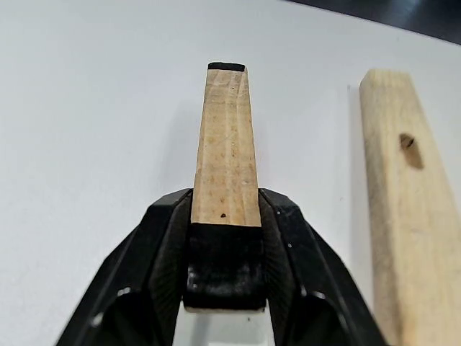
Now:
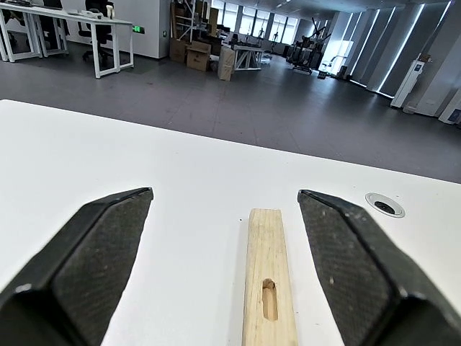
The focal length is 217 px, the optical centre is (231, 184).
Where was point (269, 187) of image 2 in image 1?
[378, 60]
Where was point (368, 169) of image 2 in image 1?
out of view
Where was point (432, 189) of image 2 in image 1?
out of view
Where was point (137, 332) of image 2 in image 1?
hidden
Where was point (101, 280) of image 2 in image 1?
on the gripper
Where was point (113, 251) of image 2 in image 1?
on the gripper
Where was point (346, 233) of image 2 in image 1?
on the gripper
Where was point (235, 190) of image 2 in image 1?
[335, 60]
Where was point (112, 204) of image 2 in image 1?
on the gripper
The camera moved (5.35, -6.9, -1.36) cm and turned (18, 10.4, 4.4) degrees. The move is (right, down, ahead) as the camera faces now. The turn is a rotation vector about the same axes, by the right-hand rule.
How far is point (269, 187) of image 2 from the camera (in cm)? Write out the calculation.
Same point in image 1: (378, 60)
Lens distortion: small
Corrected for the turn = (378, 60) rotated by (-18, -10.4, -4.4) degrees = (308, 138)
Parallax in y = 138 - 187 = -49 px
Pixels from centre = 138 - 184 = -46 px
Depth = (focal length · move down - pixels from centre · move ahead) / parallax = (217 · (-6.9) - (-46) · (-1.36)) / (-49) = (-1497.3 - 62.56) / (-49) = -1559.86 / (-49) = 31.8 cm
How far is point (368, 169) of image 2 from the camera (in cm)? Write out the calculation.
Same point in image 1: out of view, so can't triangulate
Depth by eye ≈ 44.2 cm
